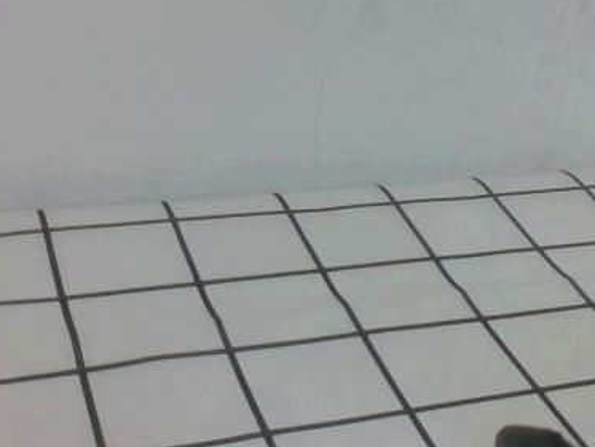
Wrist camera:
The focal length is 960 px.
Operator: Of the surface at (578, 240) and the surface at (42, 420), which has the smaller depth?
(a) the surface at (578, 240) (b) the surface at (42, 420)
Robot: (b)
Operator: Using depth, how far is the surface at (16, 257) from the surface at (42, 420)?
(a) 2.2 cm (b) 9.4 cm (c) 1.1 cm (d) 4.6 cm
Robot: (b)
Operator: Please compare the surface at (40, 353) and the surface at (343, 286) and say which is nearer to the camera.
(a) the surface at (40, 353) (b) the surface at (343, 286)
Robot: (a)
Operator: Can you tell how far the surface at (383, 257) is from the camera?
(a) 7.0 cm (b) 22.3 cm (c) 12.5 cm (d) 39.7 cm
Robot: (d)
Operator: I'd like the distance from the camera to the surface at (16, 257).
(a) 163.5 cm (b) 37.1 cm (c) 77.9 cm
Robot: (b)
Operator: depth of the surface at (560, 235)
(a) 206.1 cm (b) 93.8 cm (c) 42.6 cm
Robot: (c)
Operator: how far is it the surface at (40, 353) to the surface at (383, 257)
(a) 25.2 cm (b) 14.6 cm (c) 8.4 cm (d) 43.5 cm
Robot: (b)
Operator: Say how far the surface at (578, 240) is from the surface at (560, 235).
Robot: 0.8 cm.
